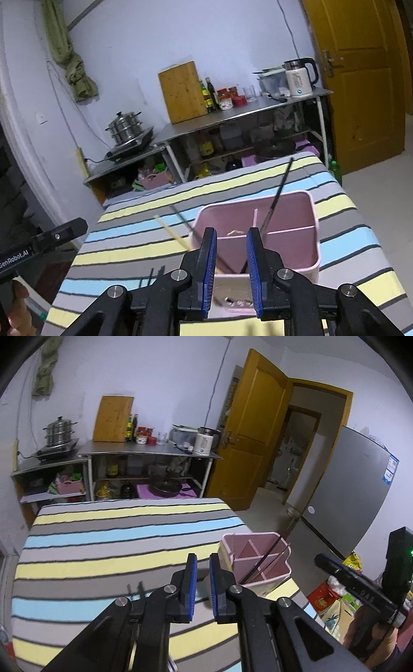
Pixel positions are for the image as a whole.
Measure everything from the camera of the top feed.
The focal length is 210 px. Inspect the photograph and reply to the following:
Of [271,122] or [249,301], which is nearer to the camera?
[249,301]

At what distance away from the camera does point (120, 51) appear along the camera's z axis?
1469 millimetres

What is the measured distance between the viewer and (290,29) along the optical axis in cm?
131.5

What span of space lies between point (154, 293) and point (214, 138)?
1595 millimetres

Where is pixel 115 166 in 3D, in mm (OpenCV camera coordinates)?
(-644, -20, 1380)

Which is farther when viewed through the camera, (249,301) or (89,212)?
(89,212)

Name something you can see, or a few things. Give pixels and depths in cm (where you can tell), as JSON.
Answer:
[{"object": "pink utensil holder", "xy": [299, 222], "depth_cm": 25.0}, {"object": "wooden chopstick", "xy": [172, 234]}]

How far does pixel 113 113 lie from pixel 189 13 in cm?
106.3

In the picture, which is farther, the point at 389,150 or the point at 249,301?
the point at 389,150

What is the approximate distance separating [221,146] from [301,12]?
135.2 centimetres

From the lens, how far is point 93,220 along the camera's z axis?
141.8 centimetres

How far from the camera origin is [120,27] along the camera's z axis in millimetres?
1372

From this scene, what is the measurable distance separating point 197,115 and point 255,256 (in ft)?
5.166

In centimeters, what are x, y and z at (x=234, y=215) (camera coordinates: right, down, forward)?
(3.8, 6.6, 28.3)

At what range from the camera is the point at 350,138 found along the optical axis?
1.300 meters

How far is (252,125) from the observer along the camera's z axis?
5.305 ft

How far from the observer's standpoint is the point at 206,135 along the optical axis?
5.328ft

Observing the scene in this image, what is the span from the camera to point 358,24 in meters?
0.920
